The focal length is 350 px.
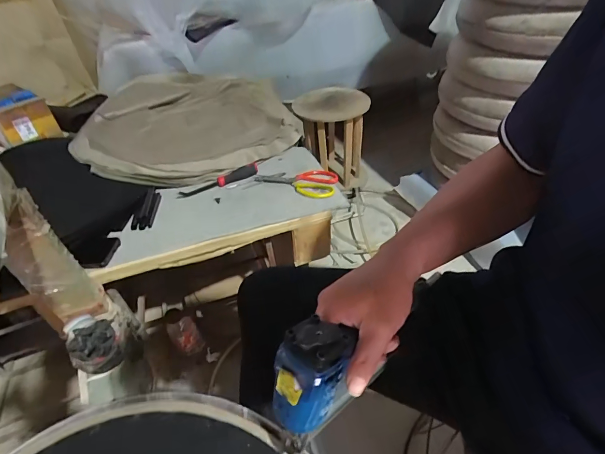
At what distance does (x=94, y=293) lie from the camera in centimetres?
60.7

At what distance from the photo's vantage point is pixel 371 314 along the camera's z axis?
0.32 meters

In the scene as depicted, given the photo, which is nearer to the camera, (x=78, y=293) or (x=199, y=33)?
(x=78, y=293)

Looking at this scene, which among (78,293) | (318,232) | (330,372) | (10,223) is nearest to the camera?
(330,372)

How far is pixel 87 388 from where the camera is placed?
608 mm

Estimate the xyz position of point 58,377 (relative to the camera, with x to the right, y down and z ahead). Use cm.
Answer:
(-75.5, 46.7, 109.3)

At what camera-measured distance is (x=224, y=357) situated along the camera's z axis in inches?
40.40

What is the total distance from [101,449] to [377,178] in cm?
145.3

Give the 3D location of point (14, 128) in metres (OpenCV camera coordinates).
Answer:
(-0.827, -0.282, 1.015)

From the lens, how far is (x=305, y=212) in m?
0.76

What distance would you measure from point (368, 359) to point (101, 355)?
48.3 centimetres

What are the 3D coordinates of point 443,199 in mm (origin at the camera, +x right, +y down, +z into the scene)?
(159, -31, 400)

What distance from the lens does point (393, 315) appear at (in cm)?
32.5

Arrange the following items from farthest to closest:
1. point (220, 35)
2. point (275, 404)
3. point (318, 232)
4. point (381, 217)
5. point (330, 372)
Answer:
point (381, 217), point (220, 35), point (318, 232), point (275, 404), point (330, 372)

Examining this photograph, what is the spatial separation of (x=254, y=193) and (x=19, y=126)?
0.77 metres

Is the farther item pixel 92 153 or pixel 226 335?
pixel 226 335

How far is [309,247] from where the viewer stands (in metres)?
0.79

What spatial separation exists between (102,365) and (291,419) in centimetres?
44.7

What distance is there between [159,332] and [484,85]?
1116 mm

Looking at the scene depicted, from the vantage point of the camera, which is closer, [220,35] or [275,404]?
[275,404]

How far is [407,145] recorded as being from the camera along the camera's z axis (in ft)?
5.43

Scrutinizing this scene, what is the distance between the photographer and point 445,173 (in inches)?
49.21

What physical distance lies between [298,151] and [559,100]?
740mm
